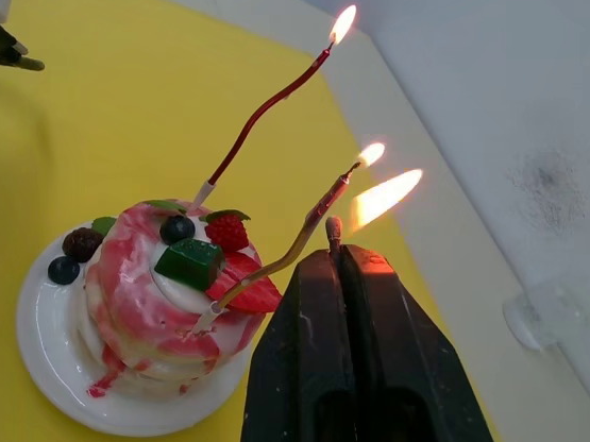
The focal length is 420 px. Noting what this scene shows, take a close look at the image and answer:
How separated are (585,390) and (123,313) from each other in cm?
63.3

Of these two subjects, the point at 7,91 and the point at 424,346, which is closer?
the point at 424,346

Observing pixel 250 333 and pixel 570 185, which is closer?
pixel 250 333

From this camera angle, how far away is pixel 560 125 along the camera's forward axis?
0.587 m

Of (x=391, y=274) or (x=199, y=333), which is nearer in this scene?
(x=391, y=274)

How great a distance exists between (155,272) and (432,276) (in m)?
0.377

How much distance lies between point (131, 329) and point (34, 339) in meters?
0.061

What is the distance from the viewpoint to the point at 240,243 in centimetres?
19.1

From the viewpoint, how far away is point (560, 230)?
581mm

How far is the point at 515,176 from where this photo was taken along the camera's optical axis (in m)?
0.634

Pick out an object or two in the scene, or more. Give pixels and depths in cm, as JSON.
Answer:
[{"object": "burning match", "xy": [334, 226], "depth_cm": 11.6}]

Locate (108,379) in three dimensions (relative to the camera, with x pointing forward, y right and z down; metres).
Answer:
(0.189, -0.085, 0.072)

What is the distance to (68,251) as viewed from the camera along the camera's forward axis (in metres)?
0.210

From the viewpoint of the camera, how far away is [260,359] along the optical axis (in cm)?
6.7

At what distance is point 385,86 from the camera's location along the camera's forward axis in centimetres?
74.1

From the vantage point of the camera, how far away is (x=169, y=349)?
0.546 ft

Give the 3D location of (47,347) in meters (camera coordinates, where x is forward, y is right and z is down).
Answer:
(0.192, -0.115, 0.059)

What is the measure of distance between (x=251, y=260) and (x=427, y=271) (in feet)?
1.095
